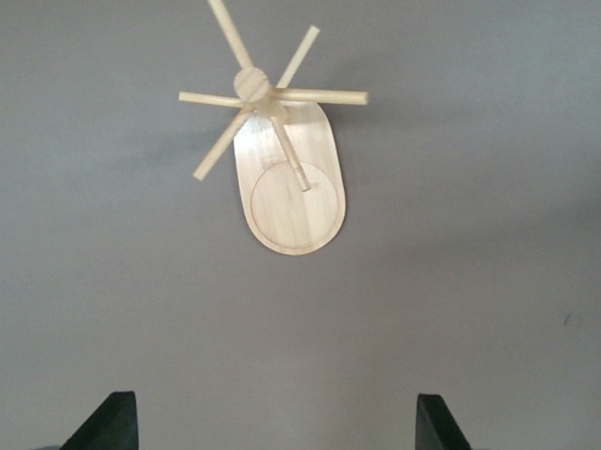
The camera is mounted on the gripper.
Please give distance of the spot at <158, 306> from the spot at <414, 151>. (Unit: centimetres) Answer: My estimate is 41.9 centimetres.
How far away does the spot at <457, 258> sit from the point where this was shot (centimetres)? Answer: It's 65.9 centimetres away.
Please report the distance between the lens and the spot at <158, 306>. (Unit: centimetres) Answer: Looks like 67.9 centimetres.
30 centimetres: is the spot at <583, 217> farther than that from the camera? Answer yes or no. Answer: yes
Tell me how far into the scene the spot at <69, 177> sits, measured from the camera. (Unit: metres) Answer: It's roughly 0.655 metres from the lens.
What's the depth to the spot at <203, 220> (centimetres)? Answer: Close to 65.9 centimetres.
